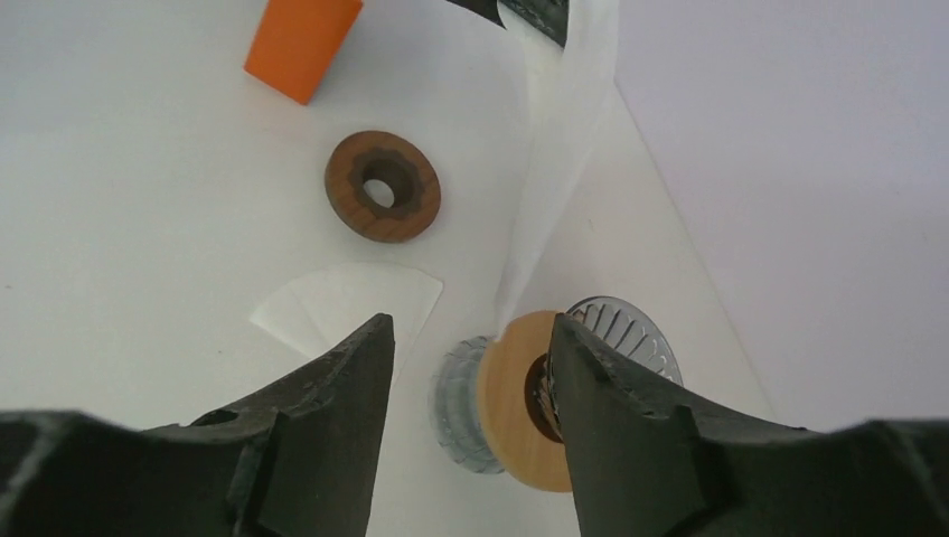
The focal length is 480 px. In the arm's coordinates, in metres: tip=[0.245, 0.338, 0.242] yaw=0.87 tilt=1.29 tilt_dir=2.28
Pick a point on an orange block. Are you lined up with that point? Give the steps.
Orange block: at (302, 43)
Where the gripper would land, going straight down: (308, 394)
Offset right in the picture: about -0.048 m
Offset up in the picture: about 0.245 m
Picture right, in the arm's axes = (cos(yaw), sin(yaw)) = (cos(0.87), sin(0.87)) = (0.645, 0.764)
Picture up, in the arm's axes = (-sin(yaw), cos(yaw)) = (-0.764, 0.645)
Move = offset right * picture right + offset up * picture up = -0.048 * (0.645, 0.764) + 0.245 * (-0.764, 0.645) = (-0.218, 0.121) m
Goal = tip + move = (0.245, 0.338) + (-0.218, 0.121) = (0.027, 0.459) m
Distance to move = sqrt((-0.218)^2 + 0.121^2) = 0.249 m
Lined up (within 0.02 m)? 0.249 >= 0.02, so no
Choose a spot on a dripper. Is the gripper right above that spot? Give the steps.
Dripper: at (520, 396)
Where the gripper would land, going straight down: (308, 394)
Offset right in the picture: about 0.110 m
Offset up in the picture: about -0.005 m
Picture right, in the arm's axes = (cos(yaw), sin(yaw)) = (cos(0.87), sin(0.87)) = (0.645, 0.764)
Picture up, in the arm's axes = (-sin(yaw), cos(yaw)) = (-0.764, 0.645)
Move = offset right * picture right + offset up * picture up = 0.110 * (0.645, 0.764) + (-0.005) * (-0.764, 0.645) = (0.075, 0.081) m
Goal = tip + move = (0.245, 0.338) + (0.075, 0.081) = (0.320, 0.419) m
Distance to move = sqrt(0.075^2 + 0.081^2) = 0.110 m
Lined up (within 0.02 m)? 0.110 >= 0.02, so no
